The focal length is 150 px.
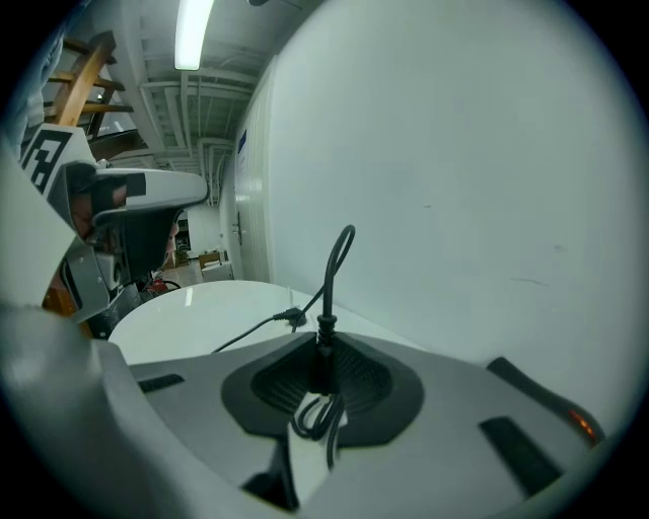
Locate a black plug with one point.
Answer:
(322, 364)

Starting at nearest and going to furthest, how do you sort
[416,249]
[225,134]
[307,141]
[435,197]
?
[435,197]
[416,249]
[307,141]
[225,134]

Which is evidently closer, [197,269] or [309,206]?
[309,206]

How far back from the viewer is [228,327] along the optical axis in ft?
0.898

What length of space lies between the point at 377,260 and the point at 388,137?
0.719 feet

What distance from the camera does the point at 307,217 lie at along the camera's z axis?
1.417 feet

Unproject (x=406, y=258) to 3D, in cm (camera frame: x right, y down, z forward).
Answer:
(12.8, 0.4, 23.6)

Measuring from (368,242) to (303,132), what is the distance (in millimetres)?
388

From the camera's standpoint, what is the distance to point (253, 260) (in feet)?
3.280

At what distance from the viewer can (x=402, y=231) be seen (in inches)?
9.20

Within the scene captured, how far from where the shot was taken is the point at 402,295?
0.250 meters

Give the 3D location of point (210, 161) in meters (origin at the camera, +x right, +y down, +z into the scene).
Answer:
(-1.740, -1.406, 1.737)

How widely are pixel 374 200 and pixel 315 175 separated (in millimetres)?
194

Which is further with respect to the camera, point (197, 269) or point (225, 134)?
point (197, 269)

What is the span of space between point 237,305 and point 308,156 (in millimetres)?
450

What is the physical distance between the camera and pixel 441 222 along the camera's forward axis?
18.4cm

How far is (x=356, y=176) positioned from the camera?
280 millimetres

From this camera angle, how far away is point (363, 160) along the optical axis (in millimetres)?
261
